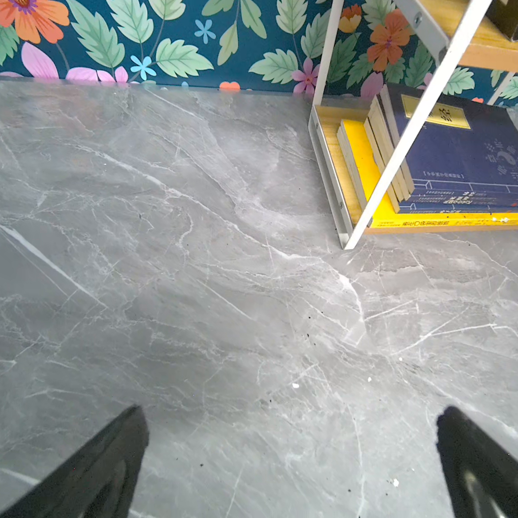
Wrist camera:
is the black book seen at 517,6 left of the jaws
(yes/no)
No.

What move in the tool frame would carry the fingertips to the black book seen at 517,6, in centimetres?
The hand-frame displacement from the fingertips to the black book seen at 517,6 is 13.4 centimetres right, 13.1 centimetres up and 16.2 centimetres forward.

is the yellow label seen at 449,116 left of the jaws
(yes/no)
No.

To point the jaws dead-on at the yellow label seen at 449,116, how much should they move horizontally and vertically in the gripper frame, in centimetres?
The gripper should go 18.1 centimetres right and 6.4 centimetres up.

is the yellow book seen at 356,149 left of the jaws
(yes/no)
No.

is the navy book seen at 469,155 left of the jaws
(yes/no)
No.

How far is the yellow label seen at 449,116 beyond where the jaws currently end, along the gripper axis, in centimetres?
Around 32.2 centimetres to go.

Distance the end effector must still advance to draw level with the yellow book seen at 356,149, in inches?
I'd say 11.9 inches.

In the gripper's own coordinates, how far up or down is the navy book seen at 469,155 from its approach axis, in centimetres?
In the gripper frame, the vertical correction needed to align with the navy book seen at 469,155 is 2.9 centimetres up.

